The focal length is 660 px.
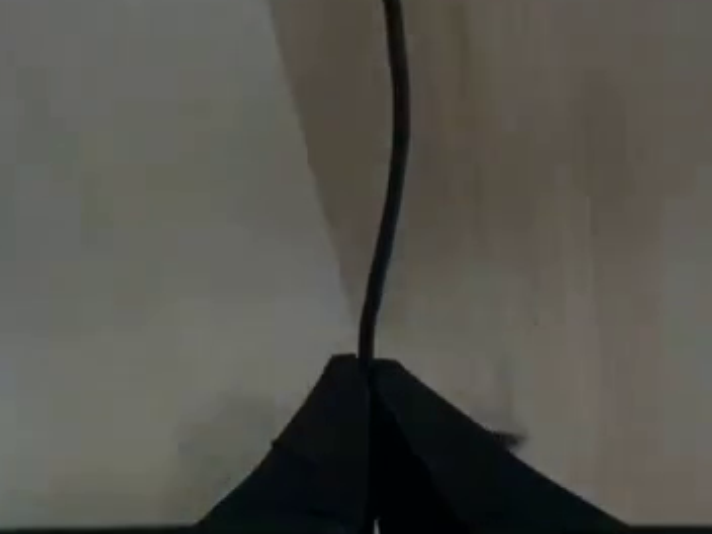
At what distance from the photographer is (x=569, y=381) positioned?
118mm

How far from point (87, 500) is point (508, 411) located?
0.090 m

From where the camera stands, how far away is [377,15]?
0.306 feet

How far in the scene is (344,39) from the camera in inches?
3.72

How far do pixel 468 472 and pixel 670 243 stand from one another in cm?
6.0

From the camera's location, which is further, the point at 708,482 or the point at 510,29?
the point at 708,482

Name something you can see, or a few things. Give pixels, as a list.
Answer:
- cords (399, 148)

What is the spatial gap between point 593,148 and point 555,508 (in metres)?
0.059

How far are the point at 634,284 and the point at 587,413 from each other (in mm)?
27

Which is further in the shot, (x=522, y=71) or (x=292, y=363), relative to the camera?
(x=292, y=363)

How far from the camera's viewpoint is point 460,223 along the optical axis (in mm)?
107

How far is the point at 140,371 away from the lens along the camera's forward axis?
0.398 ft

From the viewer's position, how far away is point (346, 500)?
6.1 cm

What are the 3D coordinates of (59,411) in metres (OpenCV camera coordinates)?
(-0.059, 0.029, 0.126)

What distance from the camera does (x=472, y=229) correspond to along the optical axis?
0.107 m

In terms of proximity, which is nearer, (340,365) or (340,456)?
(340,456)

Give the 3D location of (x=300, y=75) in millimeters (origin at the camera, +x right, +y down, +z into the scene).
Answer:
(-8, -28, 97)

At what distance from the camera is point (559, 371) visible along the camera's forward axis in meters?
0.118
